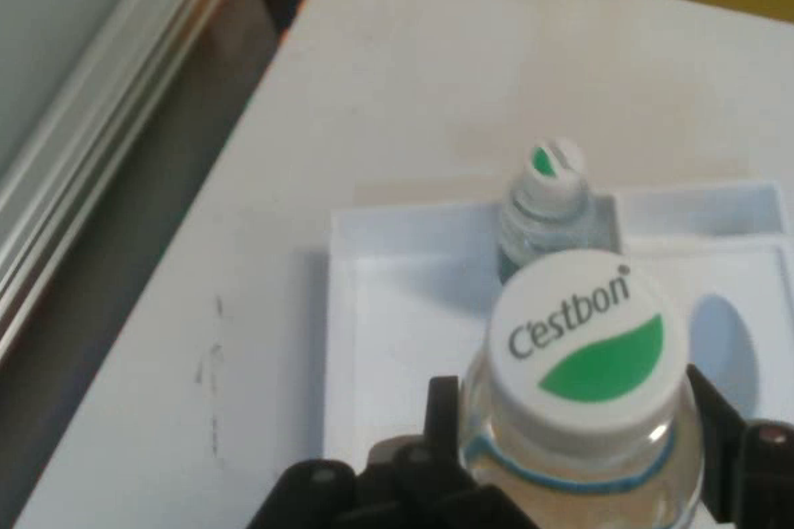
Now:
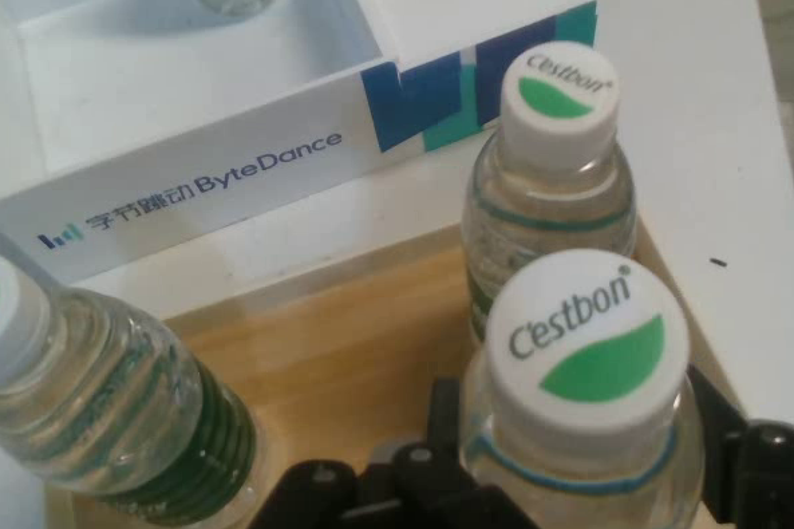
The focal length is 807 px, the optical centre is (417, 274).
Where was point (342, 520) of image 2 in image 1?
on the gripper
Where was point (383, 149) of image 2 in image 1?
hidden
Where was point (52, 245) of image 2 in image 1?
hidden
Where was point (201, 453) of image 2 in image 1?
out of view
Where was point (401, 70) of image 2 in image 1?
hidden
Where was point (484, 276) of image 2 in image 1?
out of view
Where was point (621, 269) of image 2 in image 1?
moved
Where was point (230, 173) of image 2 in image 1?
hidden
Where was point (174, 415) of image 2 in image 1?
out of view
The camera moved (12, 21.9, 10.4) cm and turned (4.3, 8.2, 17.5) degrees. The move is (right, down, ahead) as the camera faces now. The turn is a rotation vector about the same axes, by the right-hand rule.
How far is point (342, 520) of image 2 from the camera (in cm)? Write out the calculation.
Same point in image 1: it moves with the camera, so can't triangulate
Depth ≈ 12.5 cm
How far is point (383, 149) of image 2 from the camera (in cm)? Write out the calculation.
Same point in image 1: hidden, so can't triangulate
Depth ≈ 42.6 cm
